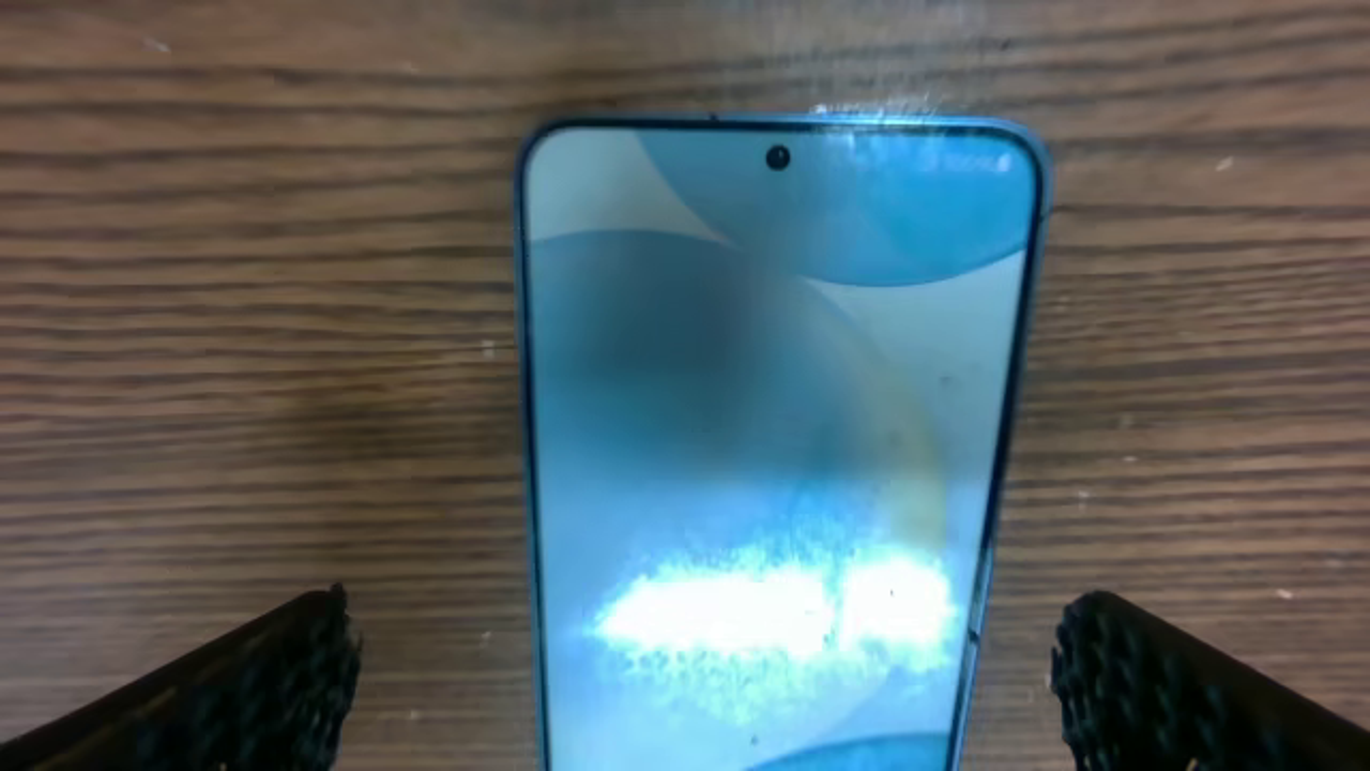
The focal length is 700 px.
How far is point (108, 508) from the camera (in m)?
0.127
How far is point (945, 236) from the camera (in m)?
0.104
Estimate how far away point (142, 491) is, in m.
0.126
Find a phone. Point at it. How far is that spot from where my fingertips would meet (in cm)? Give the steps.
Where the fingertips would meet: pixel (680, 632), depth ≈ 9.5 cm
Phone: pixel (778, 264), depth ≈ 10.5 cm
Ahead = object depth - fingertip depth = 10.5 - 9.5 = 1.0 cm
Right of the fingertips ≈ 1.5 cm
Down from the fingertips ≈ -5.2 cm
Total distance = √(ahead² + right² + down²) = √(1.0² + 1.5² + (-5.2)²) = 5.5 cm
